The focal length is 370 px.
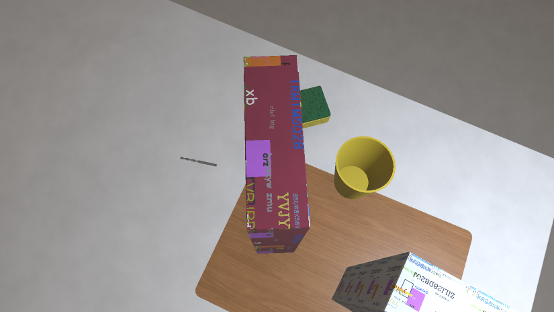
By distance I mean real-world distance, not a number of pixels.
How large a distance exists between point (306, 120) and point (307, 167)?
0.082m

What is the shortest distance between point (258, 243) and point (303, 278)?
164mm

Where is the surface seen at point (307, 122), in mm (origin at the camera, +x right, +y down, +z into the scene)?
(54, -59, 641)

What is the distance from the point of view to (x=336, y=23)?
1537 mm

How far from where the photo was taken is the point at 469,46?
150.8 cm

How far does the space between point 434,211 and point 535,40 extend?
1.326 m

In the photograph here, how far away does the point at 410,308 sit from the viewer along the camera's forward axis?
30.3 cm

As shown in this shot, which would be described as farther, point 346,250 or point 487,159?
point 487,159

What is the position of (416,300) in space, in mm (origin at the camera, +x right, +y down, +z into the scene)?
(116, 120, 305)

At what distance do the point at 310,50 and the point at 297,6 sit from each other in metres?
0.223

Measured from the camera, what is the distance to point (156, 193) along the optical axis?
2.032 ft

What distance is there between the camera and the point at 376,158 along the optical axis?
0.580 m

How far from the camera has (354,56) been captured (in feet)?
4.873

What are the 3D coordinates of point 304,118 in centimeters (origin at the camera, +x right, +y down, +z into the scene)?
(4.7, -6.4, 63.6)

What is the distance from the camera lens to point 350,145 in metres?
0.564

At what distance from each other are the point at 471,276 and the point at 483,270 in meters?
0.022

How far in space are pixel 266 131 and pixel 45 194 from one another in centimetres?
46.3

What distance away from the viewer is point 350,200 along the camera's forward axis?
2.032 feet

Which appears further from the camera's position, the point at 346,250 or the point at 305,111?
the point at 305,111

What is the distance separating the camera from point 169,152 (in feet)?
2.113
